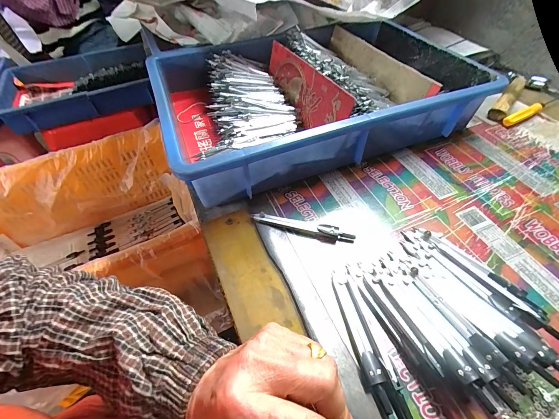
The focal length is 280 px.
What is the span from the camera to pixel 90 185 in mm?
667

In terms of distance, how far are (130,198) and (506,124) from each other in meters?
0.810

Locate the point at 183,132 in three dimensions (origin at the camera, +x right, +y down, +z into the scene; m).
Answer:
(-0.156, -0.124, 0.448)

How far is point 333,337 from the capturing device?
0.233 metres

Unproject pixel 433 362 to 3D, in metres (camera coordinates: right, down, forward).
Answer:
(0.116, 0.115, 0.207)

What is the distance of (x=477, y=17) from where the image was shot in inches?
20.82

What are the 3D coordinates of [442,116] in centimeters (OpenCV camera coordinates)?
(21.4, -12.1, 36.1)

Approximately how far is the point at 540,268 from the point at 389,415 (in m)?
0.214

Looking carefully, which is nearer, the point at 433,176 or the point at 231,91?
the point at 433,176

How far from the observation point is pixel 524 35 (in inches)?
18.95

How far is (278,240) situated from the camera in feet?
0.980

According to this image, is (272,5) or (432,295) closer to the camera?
(432,295)

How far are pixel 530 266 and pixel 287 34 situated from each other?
454 mm

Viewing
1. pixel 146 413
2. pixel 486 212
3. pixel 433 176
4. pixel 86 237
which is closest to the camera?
pixel 146 413

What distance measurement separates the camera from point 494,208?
0.322 m

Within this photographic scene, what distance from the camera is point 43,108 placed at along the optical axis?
2.275ft

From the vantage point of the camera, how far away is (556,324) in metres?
0.239

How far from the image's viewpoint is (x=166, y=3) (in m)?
0.441

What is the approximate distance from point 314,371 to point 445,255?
0.192m

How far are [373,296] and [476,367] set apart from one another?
8.6cm

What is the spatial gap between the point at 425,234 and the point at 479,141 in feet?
0.685

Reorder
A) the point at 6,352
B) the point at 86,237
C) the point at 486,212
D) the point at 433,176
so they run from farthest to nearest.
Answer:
1. the point at 86,237
2. the point at 433,176
3. the point at 486,212
4. the point at 6,352

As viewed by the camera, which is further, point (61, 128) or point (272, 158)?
point (61, 128)
